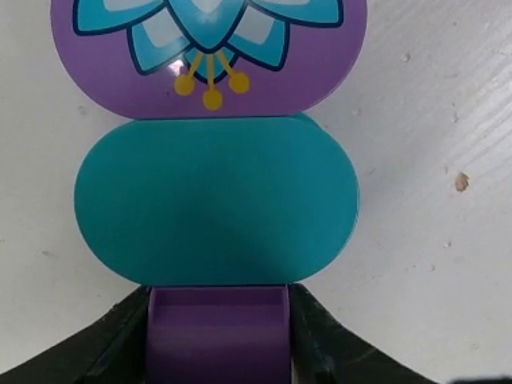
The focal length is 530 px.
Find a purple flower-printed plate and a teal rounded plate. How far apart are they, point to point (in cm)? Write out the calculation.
Purple flower-printed plate: at (225, 15), depth ~ 10.4 cm
Teal rounded plate: at (236, 201), depth ~ 11.6 cm
Offset in the image plane ~ 3.6 cm
Depth offset = 11.6 - 10.4 = 1.2 cm
Straight-line distance = sqrt(offset in the image plane**2 + depth offset**2) = sqrt(3.6**2 + 1.2**2) = 3.8 cm
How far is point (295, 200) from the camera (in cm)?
11.6
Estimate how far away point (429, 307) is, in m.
0.17
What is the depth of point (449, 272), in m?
0.17
